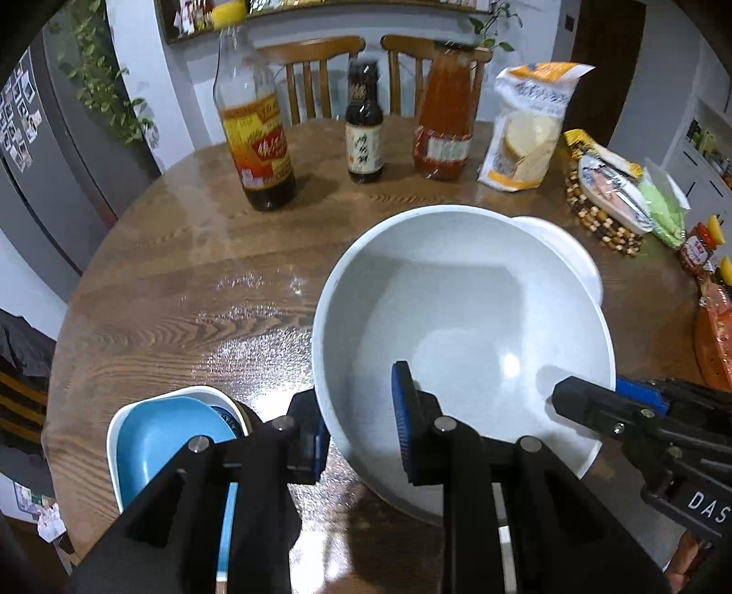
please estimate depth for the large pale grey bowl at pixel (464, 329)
15.0cm
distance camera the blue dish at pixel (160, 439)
15.8cm
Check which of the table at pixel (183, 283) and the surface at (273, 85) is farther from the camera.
The table at pixel (183, 283)
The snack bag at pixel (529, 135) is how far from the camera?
26.0cm
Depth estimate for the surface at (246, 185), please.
28.0cm
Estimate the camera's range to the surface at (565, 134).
44.5cm
